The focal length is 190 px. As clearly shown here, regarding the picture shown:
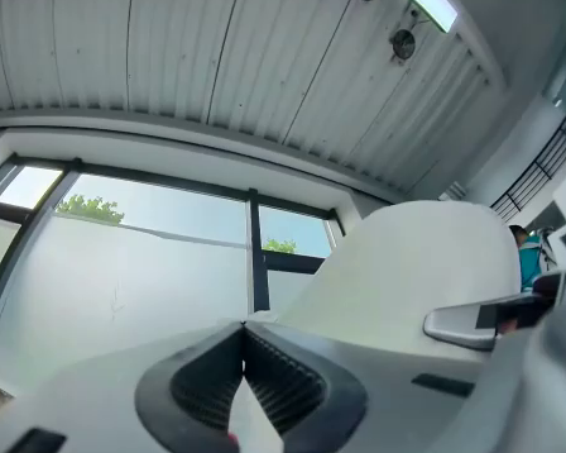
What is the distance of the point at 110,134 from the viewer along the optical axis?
1039mm

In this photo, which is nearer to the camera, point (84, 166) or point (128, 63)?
point (128, 63)

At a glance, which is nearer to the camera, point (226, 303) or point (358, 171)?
point (226, 303)

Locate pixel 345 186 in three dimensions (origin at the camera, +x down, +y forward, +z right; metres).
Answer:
(-0.407, 1.970, 0.651)

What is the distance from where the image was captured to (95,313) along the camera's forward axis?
671 mm

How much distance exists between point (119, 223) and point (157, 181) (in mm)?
506

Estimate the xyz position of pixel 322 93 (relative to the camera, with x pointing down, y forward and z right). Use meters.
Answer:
(-1.082, 1.407, 0.365)

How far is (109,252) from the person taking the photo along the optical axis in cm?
89.0

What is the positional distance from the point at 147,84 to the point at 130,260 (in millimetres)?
1359

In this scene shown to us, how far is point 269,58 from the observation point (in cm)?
114.0

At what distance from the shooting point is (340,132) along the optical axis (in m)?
1.719

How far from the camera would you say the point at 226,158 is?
4.661 ft

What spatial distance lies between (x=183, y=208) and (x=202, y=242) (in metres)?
0.359

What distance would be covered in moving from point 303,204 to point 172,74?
1.648 meters

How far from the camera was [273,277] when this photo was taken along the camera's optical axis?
1.352 m

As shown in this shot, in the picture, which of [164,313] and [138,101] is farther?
[138,101]

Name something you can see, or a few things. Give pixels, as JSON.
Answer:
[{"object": "cushion", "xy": [416, 271]}]

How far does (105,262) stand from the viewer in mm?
845
